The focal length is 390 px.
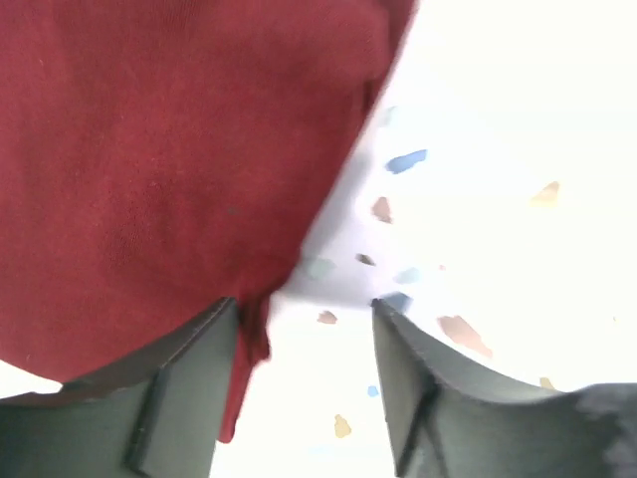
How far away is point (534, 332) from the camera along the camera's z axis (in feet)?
0.497

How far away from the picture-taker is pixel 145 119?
14.8cm

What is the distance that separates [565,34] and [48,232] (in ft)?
0.712

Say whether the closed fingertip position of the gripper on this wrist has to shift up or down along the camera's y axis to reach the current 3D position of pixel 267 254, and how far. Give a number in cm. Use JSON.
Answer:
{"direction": "up", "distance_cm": 1.9}

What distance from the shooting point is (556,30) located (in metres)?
0.113

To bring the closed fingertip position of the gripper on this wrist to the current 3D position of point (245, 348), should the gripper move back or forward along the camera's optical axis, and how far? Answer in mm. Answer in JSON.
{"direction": "forward", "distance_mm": 33}

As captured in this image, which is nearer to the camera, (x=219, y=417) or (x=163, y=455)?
(x=163, y=455)

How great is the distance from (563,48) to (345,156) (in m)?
0.074

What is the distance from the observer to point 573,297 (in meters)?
0.142

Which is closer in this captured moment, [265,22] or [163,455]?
[163,455]

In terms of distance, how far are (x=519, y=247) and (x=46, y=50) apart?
19.3 centimetres

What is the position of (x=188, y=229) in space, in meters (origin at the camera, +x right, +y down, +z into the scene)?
(-0.056, -0.005, 0.158)

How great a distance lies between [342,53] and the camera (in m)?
0.122

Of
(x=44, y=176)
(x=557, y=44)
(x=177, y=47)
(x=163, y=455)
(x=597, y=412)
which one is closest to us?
(x=597, y=412)

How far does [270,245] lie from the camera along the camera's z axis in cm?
15.9

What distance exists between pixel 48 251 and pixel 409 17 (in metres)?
0.184

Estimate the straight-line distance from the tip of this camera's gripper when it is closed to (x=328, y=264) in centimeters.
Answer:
2.3

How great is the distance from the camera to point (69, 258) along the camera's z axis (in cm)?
18.0

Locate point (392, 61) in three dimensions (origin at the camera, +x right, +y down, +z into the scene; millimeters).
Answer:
(22, -59, 125)

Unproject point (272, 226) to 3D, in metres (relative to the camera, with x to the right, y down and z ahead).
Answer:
(-0.021, -0.006, 0.154)

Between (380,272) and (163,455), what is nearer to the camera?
(163,455)

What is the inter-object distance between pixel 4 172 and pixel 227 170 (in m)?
0.109

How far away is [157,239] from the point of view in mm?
163

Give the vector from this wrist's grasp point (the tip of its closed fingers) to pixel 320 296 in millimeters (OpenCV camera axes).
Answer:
(6, -1, 21)

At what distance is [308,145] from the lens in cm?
13.8

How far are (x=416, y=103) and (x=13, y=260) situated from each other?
0.654 feet

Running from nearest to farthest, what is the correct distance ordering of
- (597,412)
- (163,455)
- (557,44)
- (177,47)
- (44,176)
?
(597,412)
(163,455)
(557,44)
(177,47)
(44,176)
